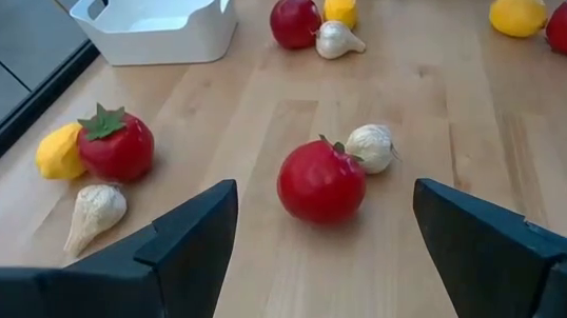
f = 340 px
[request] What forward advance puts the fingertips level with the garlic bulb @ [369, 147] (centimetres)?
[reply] 17.8 centimetres
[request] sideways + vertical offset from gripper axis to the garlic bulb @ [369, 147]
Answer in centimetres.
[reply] right by 5.4 centimetres, then down by 5.1 centimetres
